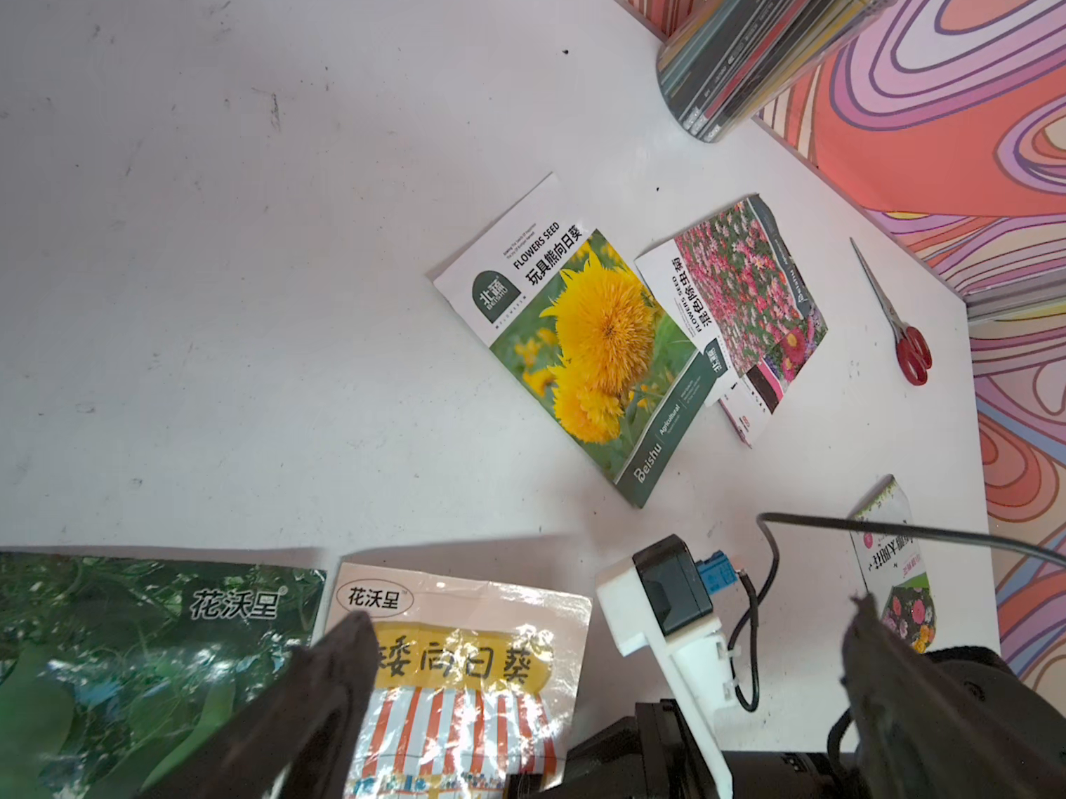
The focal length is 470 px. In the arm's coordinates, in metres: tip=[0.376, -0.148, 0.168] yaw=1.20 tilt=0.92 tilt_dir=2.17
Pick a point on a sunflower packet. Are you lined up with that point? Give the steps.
Sunflower packet: pixel (583, 350)
Spot straight below the gripper: (404, 559)
Offset right in the picture ≈ 0.093 m
Offset up in the picture ≈ 0.107 m
Picture right, in the arm's axes = (cos(yaw), sin(yaw)) = (cos(1.20), sin(1.20)) = (0.362, 0.932)
Picture up, in the arm's axes = (-sin(yaw), cos(yaw)) = (-0.932, 0.362)
Move = offset right × picture right + offset up × picture up = 0.093 × (0.362, 0.932) + 0.107 × (-0.932, 0.362) = (-0.066, 0.125) m
Goal = tip + move = (0.376, -0.148) + (-0.066, 0.125) = (0.310, -0.023) m
Length of the move = √((-0.066)² + 0.125²) = 0.141 m
Lined up (within 0.02 m)? 0.141 ≥ 0.02, so no
